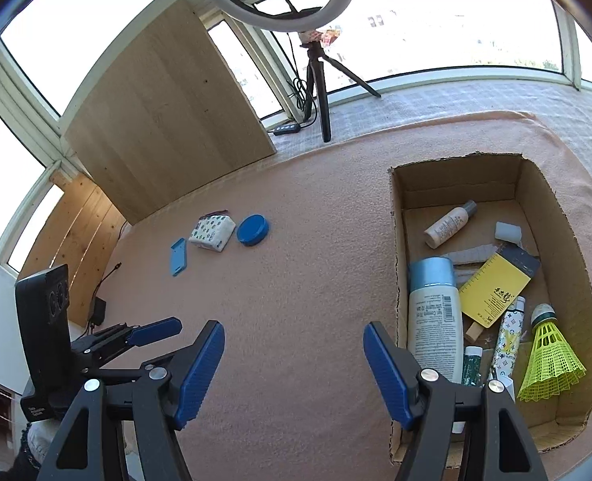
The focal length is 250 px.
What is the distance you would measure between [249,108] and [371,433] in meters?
0.520

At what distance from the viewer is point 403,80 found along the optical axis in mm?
446

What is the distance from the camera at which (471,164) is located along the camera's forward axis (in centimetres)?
19.9

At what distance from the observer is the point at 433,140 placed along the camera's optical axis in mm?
317

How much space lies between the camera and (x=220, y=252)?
1.241 feet

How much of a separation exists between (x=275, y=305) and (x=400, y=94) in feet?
1.644

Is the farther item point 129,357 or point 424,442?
point 129,357

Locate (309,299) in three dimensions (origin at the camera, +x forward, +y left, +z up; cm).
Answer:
(26.2, -1.5, -6.3)

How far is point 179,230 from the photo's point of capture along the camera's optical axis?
1.601 ft

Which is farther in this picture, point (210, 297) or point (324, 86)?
point (324, 86)

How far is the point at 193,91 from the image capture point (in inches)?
15.70

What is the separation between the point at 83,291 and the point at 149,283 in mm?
367

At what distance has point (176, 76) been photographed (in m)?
0.373

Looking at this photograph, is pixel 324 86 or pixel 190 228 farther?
pixel 190 228

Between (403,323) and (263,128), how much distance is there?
1.433 ft

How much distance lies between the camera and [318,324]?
24.1cm

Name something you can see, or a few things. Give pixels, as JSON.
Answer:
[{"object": "cardboard box", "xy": [400, 237]}]

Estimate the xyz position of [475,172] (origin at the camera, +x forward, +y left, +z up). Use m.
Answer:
(0.204, -0.189, 0.076)
